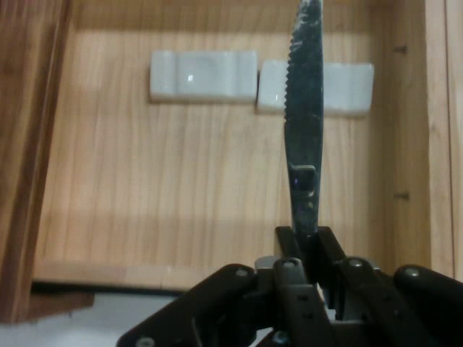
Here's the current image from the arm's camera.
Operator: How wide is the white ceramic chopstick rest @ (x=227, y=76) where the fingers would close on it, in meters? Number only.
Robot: 0.049
